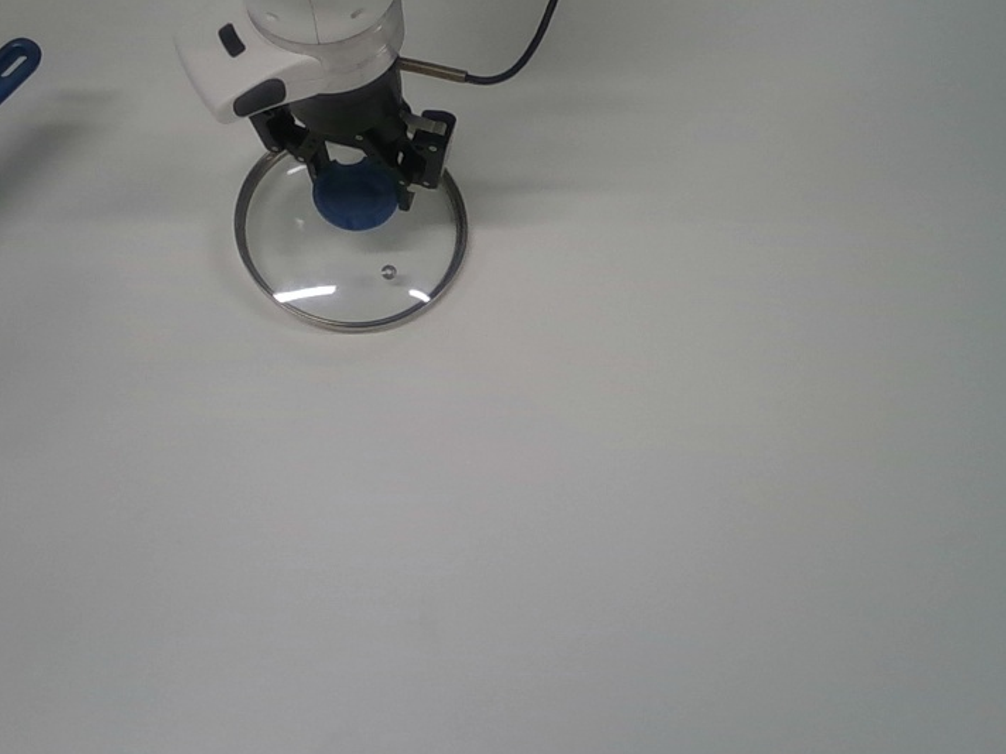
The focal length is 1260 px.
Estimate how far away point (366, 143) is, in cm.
81.2
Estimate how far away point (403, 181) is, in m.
0.860
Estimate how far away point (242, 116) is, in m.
0.715
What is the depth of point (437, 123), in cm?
81.1
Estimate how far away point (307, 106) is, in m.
0.760
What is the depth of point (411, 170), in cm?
85.6
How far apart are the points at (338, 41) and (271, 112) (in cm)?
15.8
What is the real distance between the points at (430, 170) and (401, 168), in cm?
2.5
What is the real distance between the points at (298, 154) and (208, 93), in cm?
16.5
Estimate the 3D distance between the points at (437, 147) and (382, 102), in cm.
5.5
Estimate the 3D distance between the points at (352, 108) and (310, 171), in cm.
14.1
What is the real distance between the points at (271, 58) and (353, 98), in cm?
6.6
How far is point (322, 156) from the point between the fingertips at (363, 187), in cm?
3.8
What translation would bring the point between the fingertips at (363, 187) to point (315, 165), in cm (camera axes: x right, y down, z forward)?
-3.1, -1.2, -2.4
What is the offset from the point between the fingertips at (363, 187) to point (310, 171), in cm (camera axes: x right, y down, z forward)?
-3.6, -0.8, -2.3
